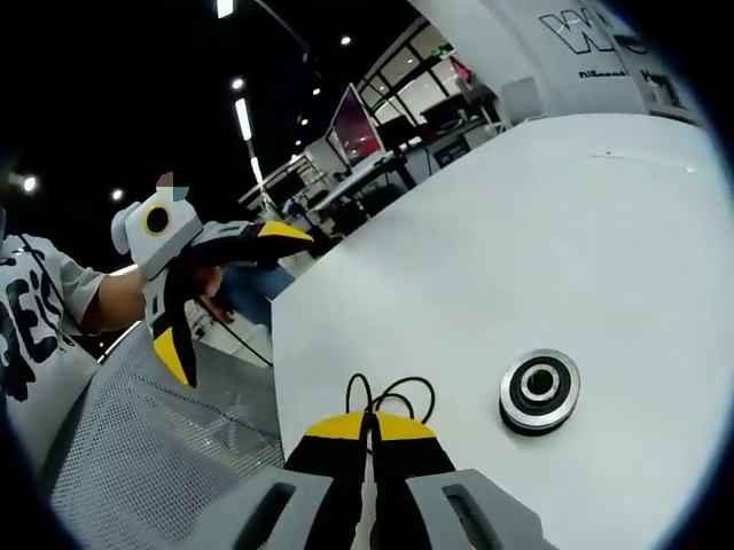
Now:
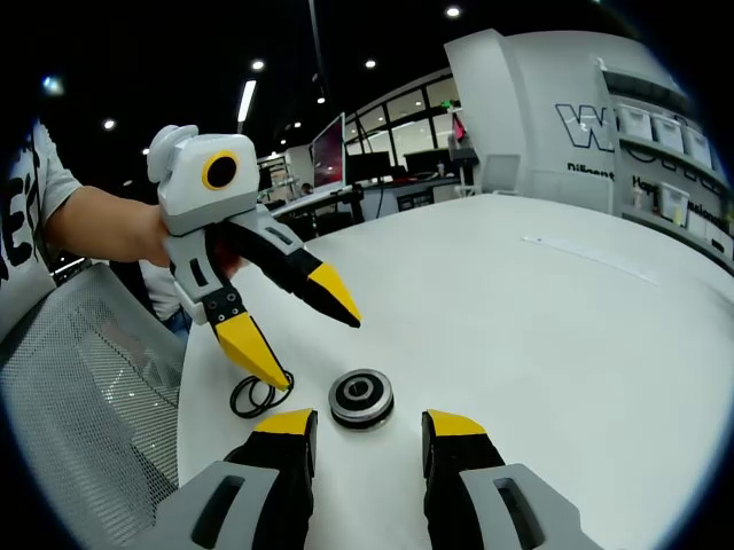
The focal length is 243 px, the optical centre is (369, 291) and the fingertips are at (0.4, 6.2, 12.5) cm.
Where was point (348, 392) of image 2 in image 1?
[526, 388]
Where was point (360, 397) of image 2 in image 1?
[545, 394]
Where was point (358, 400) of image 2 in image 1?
[542, 399]
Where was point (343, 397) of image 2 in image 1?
[521, 395]
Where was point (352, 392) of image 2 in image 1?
[532, 388]
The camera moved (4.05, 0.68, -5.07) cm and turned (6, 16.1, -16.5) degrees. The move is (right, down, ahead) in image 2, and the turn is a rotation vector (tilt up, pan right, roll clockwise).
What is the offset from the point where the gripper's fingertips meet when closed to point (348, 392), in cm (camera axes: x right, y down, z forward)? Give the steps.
Match in image 1: (526, 388)
Lens distortion: too large to triangulate
Depth: about 14.3 cm
Right of the camera: about -1.3 cm
Down from the camera: about 6.3 cm
From the fingertips = (right, down, depth) - fingertips = (-1.3, 6.3, 14.3) - (0.4, 6.2, 12.5) = (-1.7, 0.1, 1.8) cm
Between the fingers? no
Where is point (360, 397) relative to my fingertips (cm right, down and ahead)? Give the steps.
Match in image 1: (545, 394)
Lens distortion: too large to triangulate
Depth: about 13.8 cm
Right of the camera: about -0.5 cm
Down from the camera: about 6.4 cm
From the fingertips = (right, down, depth) - fingertips = (-0.5, 6.4, 13.8) - (0.4, 6.2, 12.5) = (-0.9, 0.2, 1.3) cm
Between the fingers? maybe
